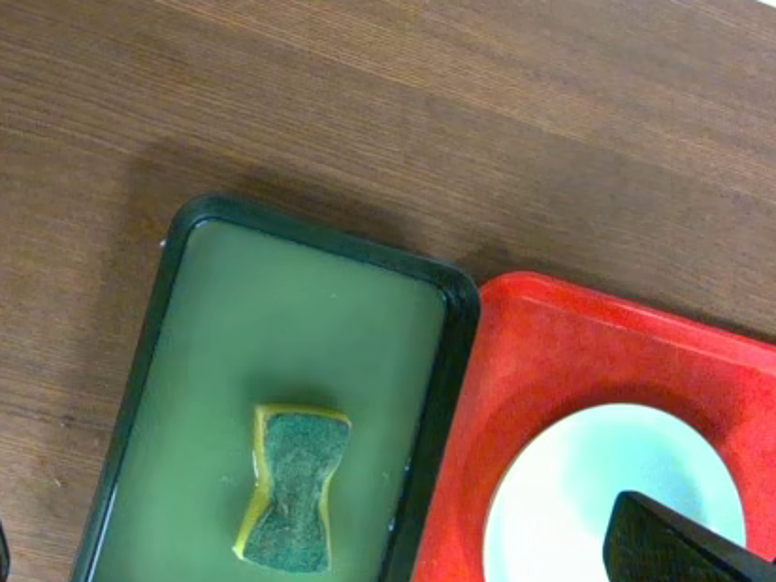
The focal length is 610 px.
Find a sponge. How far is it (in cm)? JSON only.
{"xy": [302, 434], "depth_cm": 35.7}
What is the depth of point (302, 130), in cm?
39.8
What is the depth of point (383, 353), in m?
0.39
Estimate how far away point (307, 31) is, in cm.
40.3
